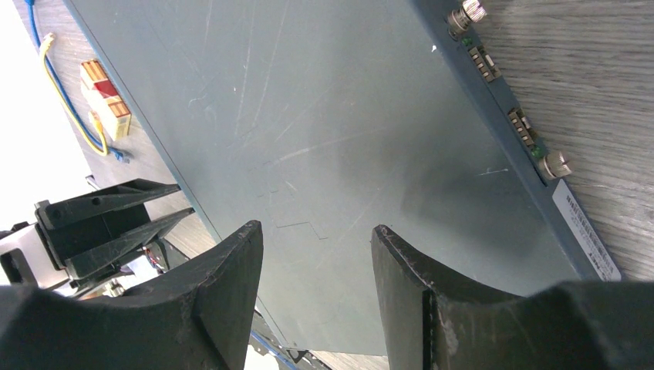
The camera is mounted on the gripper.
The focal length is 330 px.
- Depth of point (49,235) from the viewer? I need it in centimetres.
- 30.2cm.
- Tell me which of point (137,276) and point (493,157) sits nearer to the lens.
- Point (493,157).
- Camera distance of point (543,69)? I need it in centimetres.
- 13.3cm.
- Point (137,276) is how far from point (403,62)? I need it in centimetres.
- 98.2cm.
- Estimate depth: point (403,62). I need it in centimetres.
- 12.7cm.
